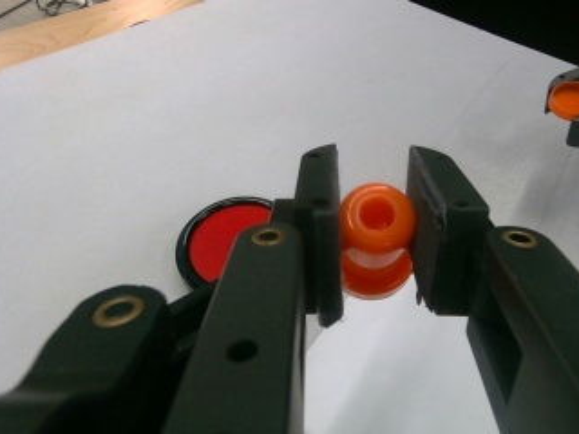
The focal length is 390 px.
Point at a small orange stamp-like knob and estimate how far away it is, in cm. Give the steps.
Location: (375, 208)
Opposite edges: (378, 185), (378, 297)
Span in pixels = 297 - 185 = 112 px
True span ≈ 3.0 cm
Depth = focal length · true span / span in pixels = 390 · 3.0 / 112 = 10.4 cm
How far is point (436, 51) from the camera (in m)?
0.406
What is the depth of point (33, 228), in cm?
21.1
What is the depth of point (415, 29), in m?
0.432
